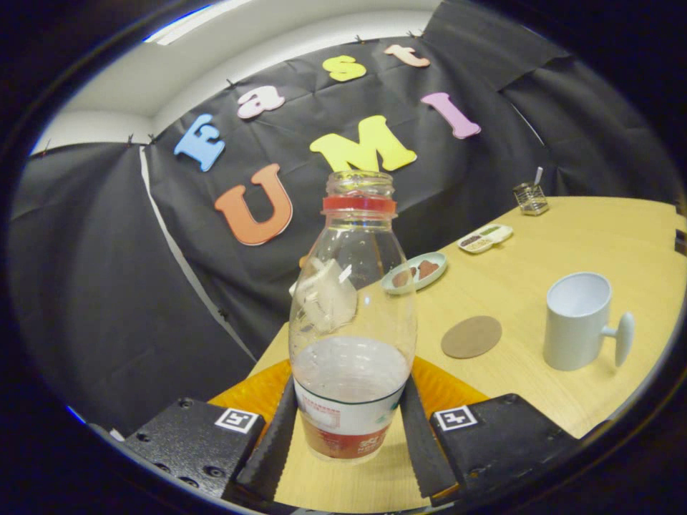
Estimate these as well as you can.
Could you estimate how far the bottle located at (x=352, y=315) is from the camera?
Approx. 0.085 metres.
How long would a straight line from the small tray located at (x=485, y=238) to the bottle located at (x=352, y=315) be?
Approx. 0.709 metres.
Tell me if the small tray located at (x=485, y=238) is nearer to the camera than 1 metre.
Yes.
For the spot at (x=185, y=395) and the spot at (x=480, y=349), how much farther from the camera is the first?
Approx. 0.310 metres.
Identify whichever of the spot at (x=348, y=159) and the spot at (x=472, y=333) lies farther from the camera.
The spot at (x=348, y=159).
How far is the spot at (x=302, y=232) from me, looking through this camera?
Approx. 0.877 metres.
